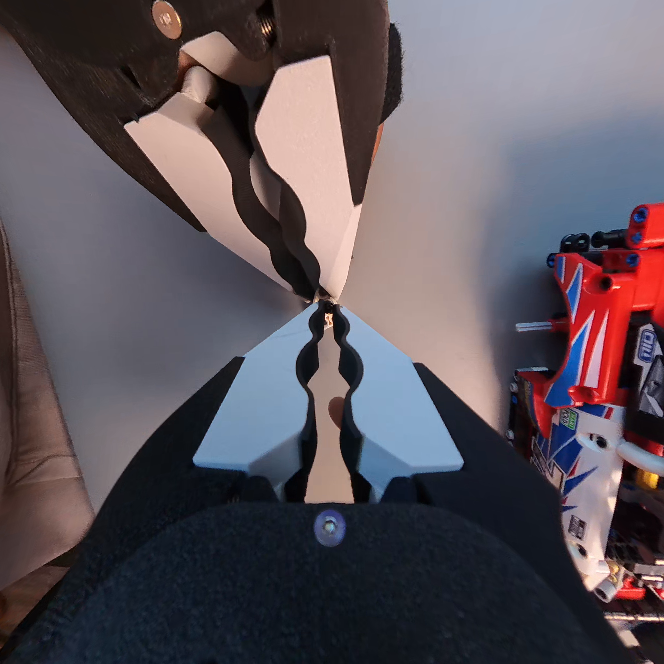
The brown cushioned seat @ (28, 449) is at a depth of 20 centimetres.
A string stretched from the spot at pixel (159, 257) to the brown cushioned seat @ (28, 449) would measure 18 centimetres.
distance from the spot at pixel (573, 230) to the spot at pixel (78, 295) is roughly 29 centimetres
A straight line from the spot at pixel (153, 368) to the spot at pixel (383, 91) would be 20 centimetres long.
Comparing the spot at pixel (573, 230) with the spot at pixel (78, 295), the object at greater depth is the spot at pixel (78, 295).
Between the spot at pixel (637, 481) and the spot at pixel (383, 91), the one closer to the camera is the spot at pixel (383, 91).
